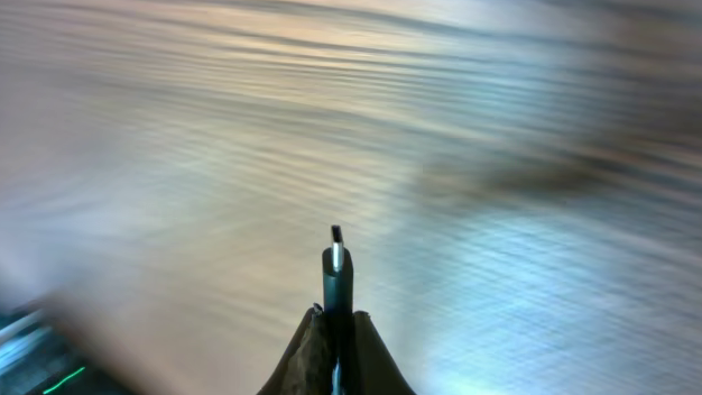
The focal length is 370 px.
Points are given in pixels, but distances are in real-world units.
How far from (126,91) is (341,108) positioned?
115mm

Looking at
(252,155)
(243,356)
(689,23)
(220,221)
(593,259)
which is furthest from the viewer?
(243,356)

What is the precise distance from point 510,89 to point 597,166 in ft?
0.091

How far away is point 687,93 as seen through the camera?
7.4cm

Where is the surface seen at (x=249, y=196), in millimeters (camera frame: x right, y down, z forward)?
(-43, 0, 153)

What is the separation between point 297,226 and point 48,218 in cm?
25.1

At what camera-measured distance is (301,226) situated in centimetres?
14.4

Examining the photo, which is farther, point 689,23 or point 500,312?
point 500,312

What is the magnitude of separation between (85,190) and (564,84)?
261 millimetres

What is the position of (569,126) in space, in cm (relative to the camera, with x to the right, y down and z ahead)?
(5.2, -1.7, 8.7)

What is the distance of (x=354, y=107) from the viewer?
112 mm

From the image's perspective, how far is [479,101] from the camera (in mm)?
94

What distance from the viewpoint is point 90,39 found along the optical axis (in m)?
0.163

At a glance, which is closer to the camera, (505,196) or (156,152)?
(505,196)

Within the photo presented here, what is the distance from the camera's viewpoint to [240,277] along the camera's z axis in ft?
0.591

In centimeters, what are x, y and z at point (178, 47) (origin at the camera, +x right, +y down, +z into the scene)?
(-6.6, -5.8, 13.8)

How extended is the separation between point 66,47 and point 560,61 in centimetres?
21.2

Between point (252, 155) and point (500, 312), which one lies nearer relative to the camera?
point (500, 312)

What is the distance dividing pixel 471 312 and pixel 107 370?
392 millimetres

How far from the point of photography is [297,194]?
139 millimetres

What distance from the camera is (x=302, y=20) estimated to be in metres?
0.109

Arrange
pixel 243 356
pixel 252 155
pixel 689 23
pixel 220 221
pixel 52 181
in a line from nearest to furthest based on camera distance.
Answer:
1. pixel 689 23
2. pixel 252 155
3. pixel 220 221
4. pixel 243 356
5. pixel 52 181

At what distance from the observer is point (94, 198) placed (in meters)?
0.225
